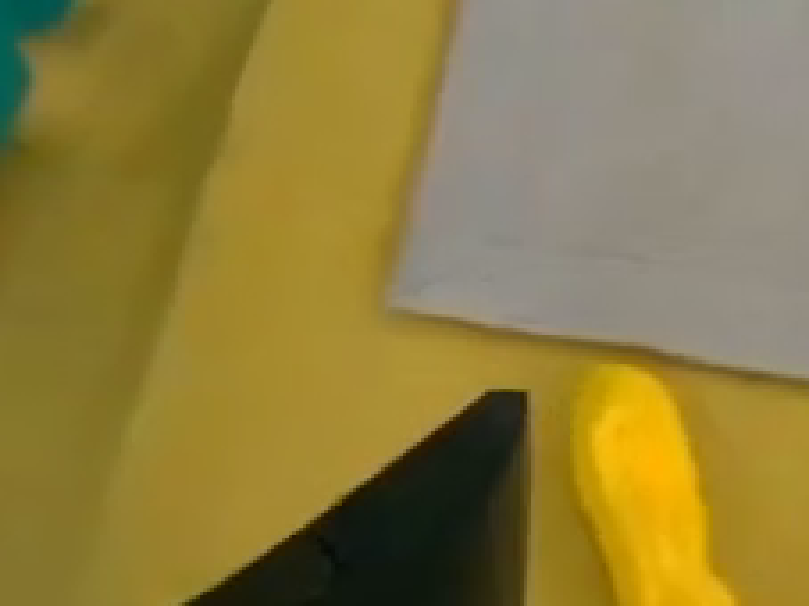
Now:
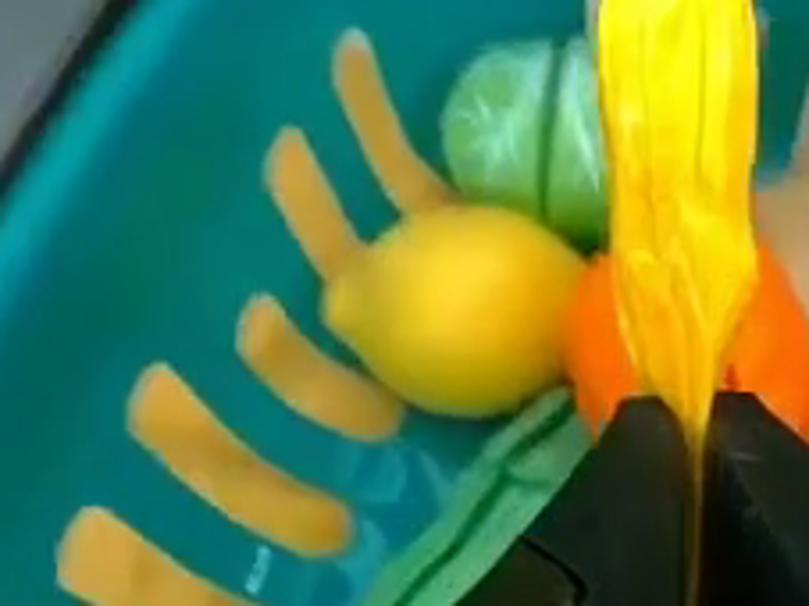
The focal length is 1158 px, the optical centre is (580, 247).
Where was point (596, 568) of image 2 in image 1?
on the gripper
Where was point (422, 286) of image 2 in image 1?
out of view
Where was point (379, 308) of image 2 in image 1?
out of view
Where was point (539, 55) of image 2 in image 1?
out of view
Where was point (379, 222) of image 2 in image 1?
out of view
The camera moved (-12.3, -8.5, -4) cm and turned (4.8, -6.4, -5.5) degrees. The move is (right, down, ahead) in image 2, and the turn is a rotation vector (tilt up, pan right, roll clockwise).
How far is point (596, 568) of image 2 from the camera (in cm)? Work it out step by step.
Match in image 1: it moves with the camera, so can't triangulate
Depth ≈ 6.9 cm
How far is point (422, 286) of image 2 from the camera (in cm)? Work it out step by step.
Match in image 1: out of view, so can't triangulate
Depth ≈ 22.1 cm
